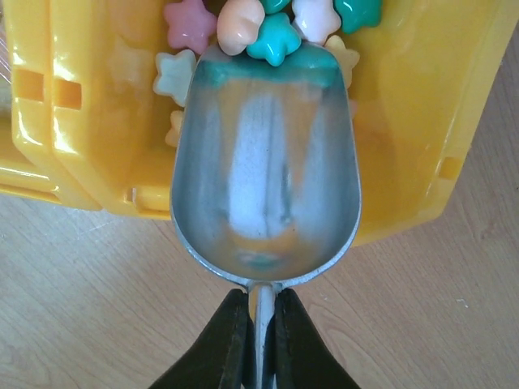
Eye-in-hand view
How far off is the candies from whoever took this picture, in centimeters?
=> 11.4
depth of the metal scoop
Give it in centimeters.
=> 10.1
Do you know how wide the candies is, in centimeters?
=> 1.4
